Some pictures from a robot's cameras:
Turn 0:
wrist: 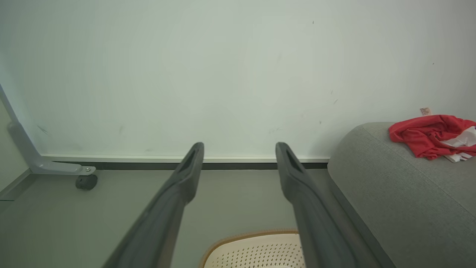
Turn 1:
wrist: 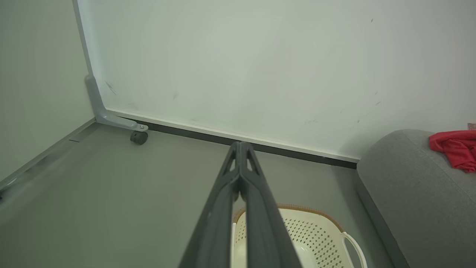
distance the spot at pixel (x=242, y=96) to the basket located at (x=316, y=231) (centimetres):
52
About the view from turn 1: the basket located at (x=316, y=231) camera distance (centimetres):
51
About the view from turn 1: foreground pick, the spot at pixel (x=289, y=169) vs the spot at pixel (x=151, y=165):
spot at pixel (x=151, y=165)
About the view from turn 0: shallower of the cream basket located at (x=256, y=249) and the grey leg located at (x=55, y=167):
cream basket
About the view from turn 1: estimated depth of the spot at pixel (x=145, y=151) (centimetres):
71
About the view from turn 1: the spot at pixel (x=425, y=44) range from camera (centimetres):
55
